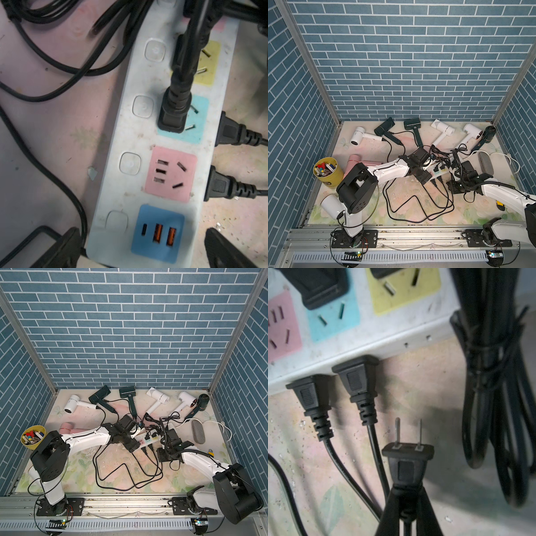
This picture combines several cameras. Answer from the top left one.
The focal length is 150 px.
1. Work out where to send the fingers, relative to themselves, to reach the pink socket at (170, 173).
2.0 centimeters right, then 2.1 centimeters up, then 2.5 centimeters forward.
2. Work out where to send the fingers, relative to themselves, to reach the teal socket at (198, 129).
4.0 centimeters right, then 4.7 centimeters up, then 3.9 centimeters forward.
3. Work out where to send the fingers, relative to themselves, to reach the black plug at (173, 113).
1.8 centimeters right, then 6.2 centimeters up, then 2.8 centimeters forward.
